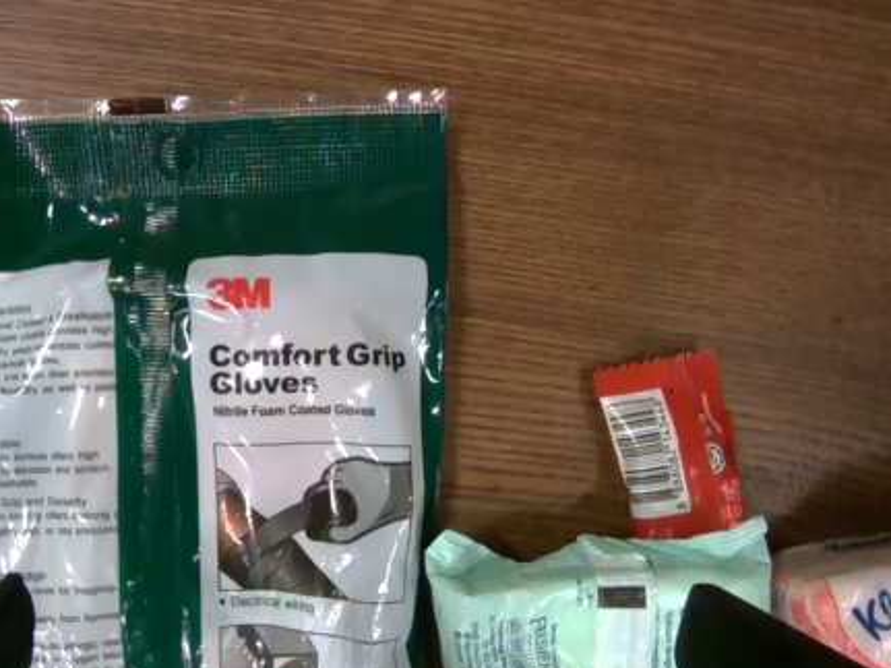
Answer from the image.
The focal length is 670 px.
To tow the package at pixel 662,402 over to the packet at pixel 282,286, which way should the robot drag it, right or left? left
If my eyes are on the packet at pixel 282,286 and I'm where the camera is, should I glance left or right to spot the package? right
